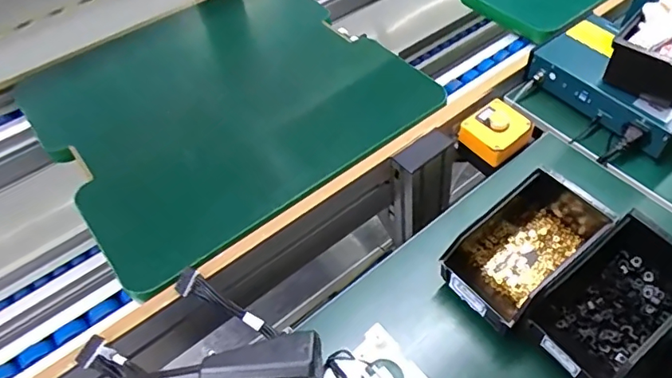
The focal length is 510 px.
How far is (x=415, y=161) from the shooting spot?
70.4cm

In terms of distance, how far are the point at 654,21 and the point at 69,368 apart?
0.812 m

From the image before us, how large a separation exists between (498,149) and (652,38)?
0.825ft

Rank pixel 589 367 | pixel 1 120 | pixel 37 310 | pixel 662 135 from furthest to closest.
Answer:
pixel 37 310, pixel 1 120, pixel 662 135, pixel 589 367

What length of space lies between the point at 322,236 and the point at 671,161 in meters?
0.486

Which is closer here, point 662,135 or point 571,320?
point 571,320

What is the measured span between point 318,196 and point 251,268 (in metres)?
0.119

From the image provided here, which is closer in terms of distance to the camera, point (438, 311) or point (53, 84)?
point (438, 311)

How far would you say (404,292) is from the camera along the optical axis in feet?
1.929

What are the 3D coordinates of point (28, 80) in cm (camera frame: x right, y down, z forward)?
(-44.9, -16.0, 78.0)

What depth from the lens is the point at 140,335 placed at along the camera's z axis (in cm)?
56.5

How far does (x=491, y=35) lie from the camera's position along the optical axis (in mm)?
1423

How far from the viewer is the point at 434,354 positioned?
56.5 centimetres

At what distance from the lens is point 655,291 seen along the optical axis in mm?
518

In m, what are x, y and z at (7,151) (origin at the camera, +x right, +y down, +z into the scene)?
(-0.477, -0.056, 0.782)

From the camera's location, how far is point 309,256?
2.262ft

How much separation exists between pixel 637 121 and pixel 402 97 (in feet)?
1.164

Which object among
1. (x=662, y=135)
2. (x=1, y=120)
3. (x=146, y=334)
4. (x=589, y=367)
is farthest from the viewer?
(x=1, y=120)

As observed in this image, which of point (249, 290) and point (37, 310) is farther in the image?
point (37, 310)

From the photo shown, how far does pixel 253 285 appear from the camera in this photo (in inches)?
25.51

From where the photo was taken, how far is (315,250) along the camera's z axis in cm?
68.9

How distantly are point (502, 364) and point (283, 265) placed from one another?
0.292 meters

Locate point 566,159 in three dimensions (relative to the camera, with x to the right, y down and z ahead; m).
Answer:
(0.317, -0.040, 0.671)
